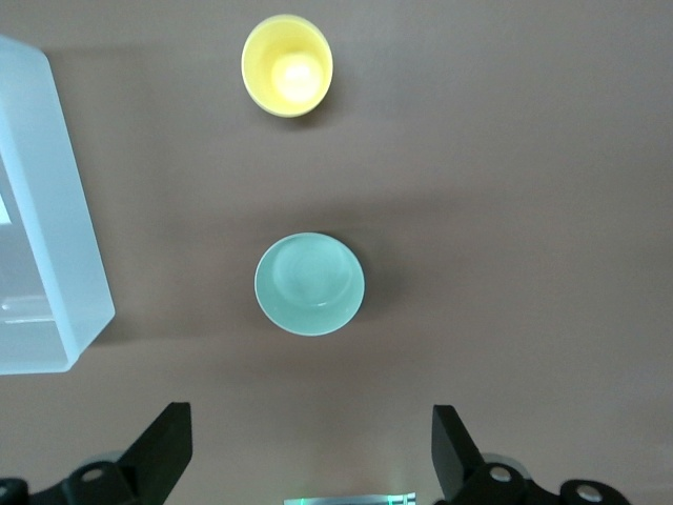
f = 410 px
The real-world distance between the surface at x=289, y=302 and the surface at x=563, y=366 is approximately 374 mm.
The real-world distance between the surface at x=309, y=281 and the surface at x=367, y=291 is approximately 73 mm.
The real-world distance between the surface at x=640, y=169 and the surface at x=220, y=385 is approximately 580 mm.
